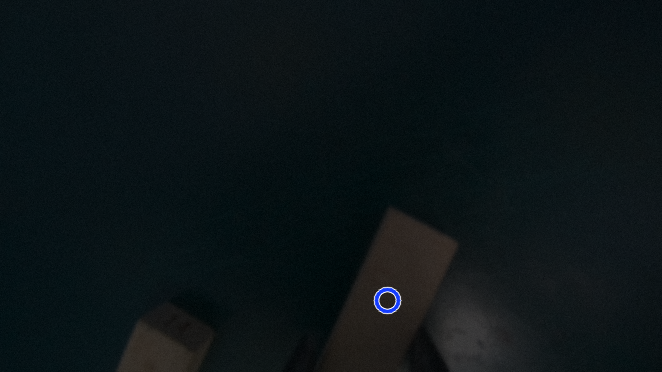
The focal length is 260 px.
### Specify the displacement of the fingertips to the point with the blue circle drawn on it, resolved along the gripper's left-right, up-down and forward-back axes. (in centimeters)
right by 1.4 centimetres; up by 2.0 centimetres; forward by 0.3 centimetres

